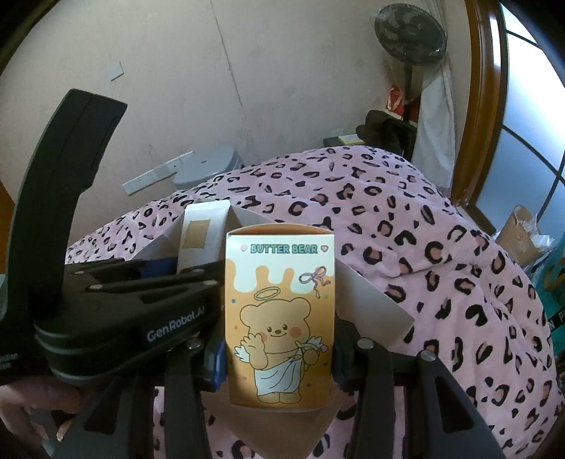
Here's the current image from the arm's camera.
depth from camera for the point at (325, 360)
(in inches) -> approx. 3.1in
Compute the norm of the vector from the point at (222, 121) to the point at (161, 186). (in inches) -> approx. 20.8in
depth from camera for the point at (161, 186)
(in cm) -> approx. 113.6cm
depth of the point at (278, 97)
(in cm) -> approx. 91.9cm
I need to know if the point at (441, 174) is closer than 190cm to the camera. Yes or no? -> yes
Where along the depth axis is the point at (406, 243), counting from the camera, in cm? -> approx. 29.4cm
